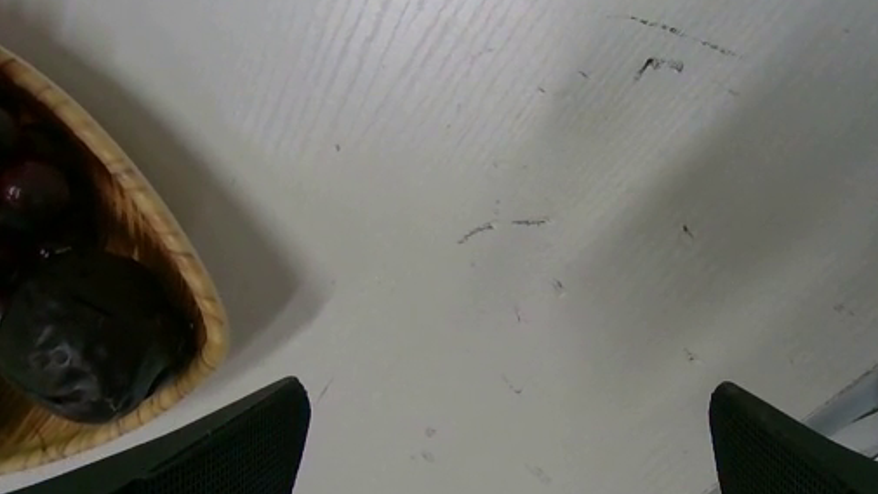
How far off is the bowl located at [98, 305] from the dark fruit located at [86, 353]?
I get 1.7 cm.
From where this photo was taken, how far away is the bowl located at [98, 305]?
Looks like 23.1 cm.
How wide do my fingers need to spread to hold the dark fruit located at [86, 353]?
Around 5.6 cm across.
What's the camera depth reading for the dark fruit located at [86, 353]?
Close to 22.6 cm.
